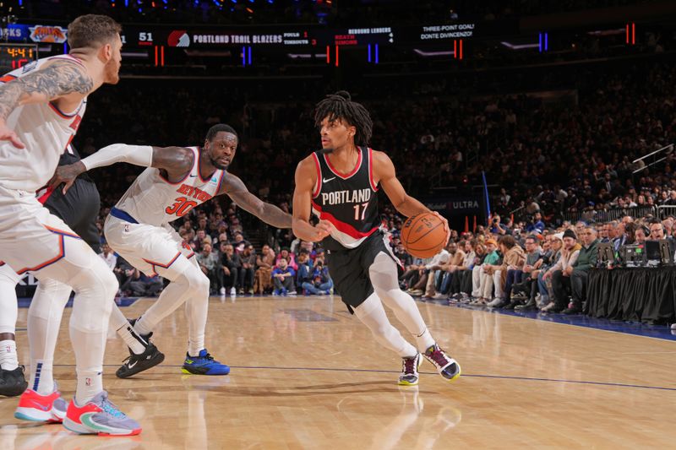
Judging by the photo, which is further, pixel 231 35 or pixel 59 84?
pixel 231 35

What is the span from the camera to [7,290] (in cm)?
402

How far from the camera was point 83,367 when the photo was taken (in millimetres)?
3189

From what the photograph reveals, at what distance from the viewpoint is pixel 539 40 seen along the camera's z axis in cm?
2608

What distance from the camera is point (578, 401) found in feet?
12.6

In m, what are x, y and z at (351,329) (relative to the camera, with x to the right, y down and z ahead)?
(0.16, 1.20, 8.11)

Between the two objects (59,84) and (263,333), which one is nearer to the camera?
(59,84)

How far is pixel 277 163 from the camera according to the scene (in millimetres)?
25688

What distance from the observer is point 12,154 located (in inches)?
118

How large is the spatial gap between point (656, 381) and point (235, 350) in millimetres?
3421

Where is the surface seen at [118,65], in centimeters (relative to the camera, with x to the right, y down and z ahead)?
(-98, -71, 315)

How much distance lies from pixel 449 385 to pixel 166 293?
2.05 m

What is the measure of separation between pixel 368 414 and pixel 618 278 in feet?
22.5

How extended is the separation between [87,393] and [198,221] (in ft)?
56.3

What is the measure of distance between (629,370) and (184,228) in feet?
46.4

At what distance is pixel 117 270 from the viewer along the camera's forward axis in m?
16.3

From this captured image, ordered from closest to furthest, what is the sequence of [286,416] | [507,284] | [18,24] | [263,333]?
[286,416] < [263,333] < [507,284] < [18,24]

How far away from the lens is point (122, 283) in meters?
16.4

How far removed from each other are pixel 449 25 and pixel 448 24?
0.08 metres

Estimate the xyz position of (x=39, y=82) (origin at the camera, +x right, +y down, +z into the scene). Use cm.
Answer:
(-115, -55, 272)

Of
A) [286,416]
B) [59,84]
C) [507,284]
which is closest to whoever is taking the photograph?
[59,84]

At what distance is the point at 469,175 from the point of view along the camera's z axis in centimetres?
2373

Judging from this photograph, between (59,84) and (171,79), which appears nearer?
(59,84)
